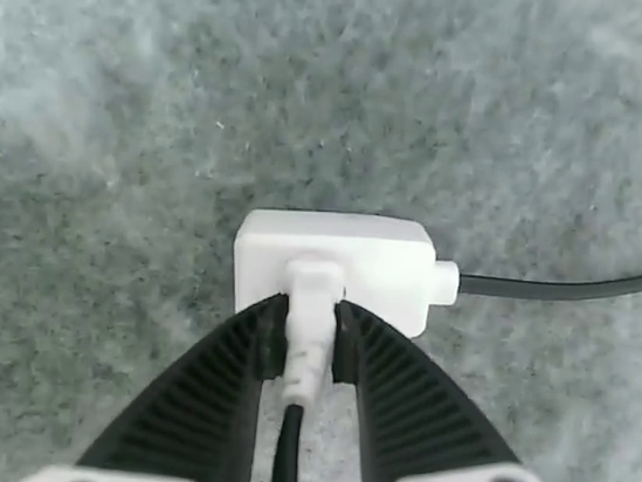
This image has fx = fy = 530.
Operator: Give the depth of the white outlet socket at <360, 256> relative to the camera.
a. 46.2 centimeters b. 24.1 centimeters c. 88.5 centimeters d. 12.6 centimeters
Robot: d
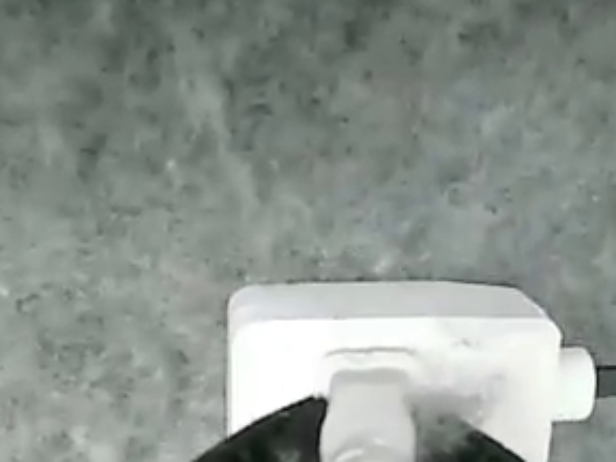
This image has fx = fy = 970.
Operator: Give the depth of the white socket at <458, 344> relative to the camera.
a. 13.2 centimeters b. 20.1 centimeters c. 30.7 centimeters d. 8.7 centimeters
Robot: a
